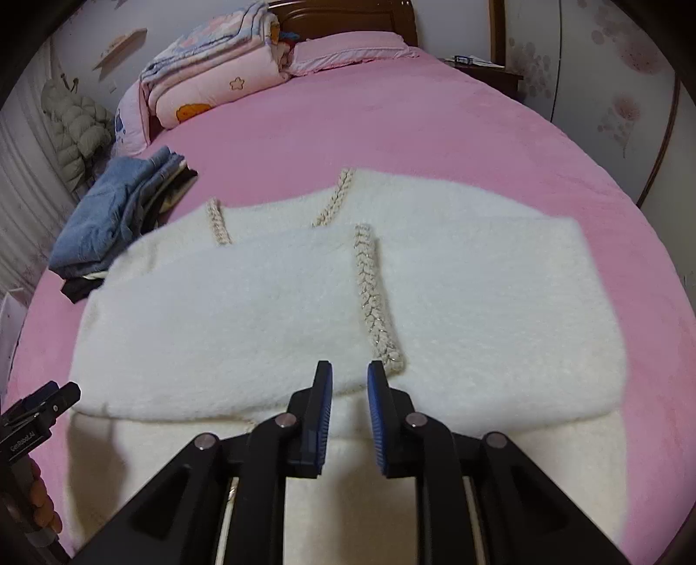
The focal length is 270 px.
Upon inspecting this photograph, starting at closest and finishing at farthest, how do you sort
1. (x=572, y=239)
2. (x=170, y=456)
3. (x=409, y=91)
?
(x=170, y=456) → (x=572, y=239) → (x=409, y=91)

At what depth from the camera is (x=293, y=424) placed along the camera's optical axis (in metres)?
0.077

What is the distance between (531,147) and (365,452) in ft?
1.520

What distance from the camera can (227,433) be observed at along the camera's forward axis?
5.97 inches

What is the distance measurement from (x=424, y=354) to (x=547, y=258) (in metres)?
0.133

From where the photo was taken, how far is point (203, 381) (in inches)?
6.46

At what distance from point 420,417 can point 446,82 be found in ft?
2.837

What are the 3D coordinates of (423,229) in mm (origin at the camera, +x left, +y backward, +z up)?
(-66, -220, 60)

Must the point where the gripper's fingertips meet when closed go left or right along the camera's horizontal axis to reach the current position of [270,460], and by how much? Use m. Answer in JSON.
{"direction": "left", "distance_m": 0.022}

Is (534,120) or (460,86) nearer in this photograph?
(534,120)

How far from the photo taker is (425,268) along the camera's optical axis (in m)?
0.197

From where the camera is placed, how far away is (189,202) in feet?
1.195

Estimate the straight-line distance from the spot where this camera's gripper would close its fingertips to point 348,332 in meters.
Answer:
0.045

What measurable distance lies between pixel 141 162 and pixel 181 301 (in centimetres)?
43.0

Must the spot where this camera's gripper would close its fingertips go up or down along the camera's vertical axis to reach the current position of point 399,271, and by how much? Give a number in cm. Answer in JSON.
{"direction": "up", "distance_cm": 5.7}

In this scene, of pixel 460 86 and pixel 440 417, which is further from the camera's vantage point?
pixel 460 86

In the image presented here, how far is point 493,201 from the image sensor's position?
0.223 m

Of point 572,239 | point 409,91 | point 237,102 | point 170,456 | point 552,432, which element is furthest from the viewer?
point 237,102

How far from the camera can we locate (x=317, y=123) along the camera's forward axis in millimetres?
444

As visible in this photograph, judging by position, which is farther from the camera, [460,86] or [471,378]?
[460,86]

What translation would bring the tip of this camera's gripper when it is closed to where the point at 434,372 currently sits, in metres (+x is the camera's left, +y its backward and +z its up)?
(-0.051, -0.023, -0.009)

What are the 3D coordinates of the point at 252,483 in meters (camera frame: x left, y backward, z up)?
(0.024, -0.051, -0.046)

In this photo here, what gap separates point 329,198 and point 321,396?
0.234 metres

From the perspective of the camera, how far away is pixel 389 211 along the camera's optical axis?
9.56 inches

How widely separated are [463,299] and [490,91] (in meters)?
0.737

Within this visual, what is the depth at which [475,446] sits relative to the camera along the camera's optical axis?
0.224ft

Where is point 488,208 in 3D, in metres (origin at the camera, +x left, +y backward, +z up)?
(-0.135, -0.220, 0.086)
